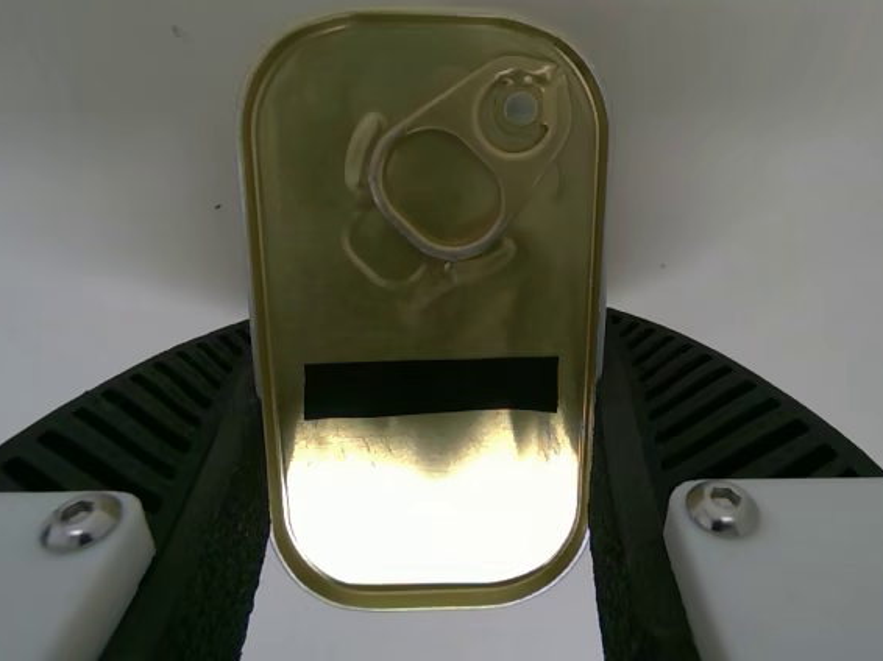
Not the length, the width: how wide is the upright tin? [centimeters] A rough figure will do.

Best guess: 5 centimetres.

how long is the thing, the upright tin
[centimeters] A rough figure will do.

It measures roughly 10 centimetres.

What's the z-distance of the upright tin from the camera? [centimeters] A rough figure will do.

I'd say 10 centimetres.

